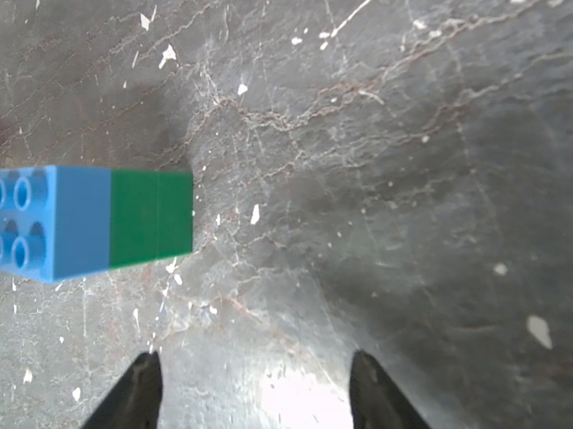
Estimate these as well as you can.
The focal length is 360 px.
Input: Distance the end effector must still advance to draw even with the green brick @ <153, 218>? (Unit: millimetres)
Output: Around 51 mm.
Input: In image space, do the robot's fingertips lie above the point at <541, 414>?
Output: Yes.
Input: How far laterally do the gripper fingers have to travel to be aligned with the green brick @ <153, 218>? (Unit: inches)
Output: Left by 1.6 in.
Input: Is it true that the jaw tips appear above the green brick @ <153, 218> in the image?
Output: No.
